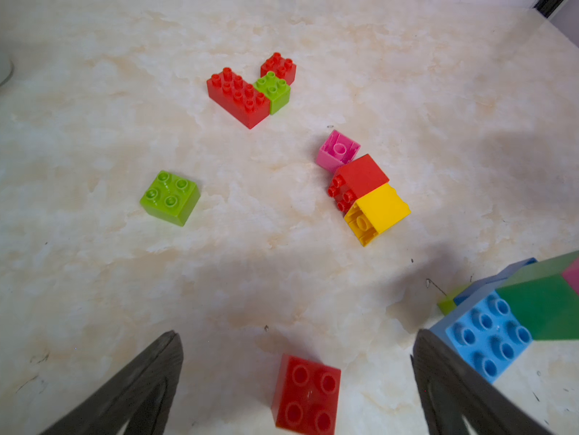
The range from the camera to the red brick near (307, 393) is 5.4 in.
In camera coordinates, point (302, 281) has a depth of 7.8 in.
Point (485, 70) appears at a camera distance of 14.7 in.
